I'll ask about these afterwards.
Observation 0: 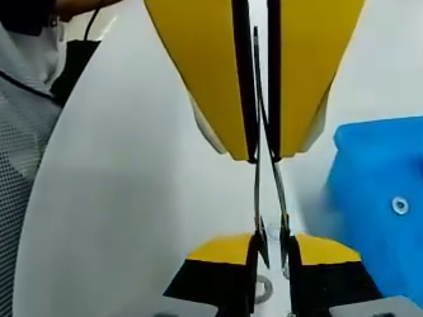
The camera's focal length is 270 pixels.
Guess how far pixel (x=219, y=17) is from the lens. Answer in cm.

5.1cm from the camera.

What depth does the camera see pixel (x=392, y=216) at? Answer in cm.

About 16.6cm from the camera.

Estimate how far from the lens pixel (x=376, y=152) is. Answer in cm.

That's 17.8cm.

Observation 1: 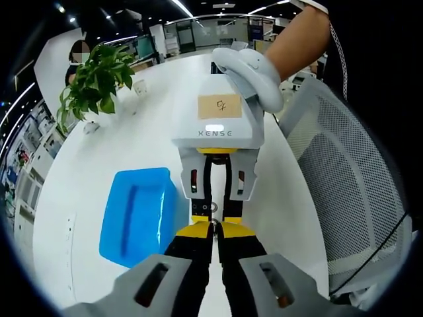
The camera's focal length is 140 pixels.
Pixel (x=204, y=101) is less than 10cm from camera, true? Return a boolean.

True

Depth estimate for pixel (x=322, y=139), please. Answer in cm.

The camera is 24.1cm from pixel (x=322, y=139).

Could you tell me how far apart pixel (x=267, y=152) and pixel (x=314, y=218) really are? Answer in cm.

The distance is about 16.8cm.

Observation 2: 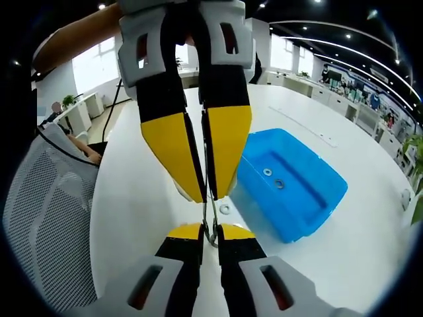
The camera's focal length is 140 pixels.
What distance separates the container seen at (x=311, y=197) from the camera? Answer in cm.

Maybe 17.7cm.

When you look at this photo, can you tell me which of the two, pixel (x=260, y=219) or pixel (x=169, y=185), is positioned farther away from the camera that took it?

Pixel (x=169, y=185), I'd say.

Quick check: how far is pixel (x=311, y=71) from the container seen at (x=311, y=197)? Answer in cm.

658.8cm

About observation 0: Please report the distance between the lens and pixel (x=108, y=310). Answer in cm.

14.7cm from the camera.

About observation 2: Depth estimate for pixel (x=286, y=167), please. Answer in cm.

It's roughly 22.9cm from the lens.

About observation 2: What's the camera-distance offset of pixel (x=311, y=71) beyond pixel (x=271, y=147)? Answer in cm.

355.7cm farther.

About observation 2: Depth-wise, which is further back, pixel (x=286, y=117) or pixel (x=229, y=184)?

Pixel (x=286, y=117) is deeper.

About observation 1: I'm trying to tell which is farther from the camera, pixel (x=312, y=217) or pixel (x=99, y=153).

Pixel (x=99, y=153) is farther.

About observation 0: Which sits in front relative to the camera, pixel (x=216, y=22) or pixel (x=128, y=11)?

I'd say pixel (x=216, y=22).

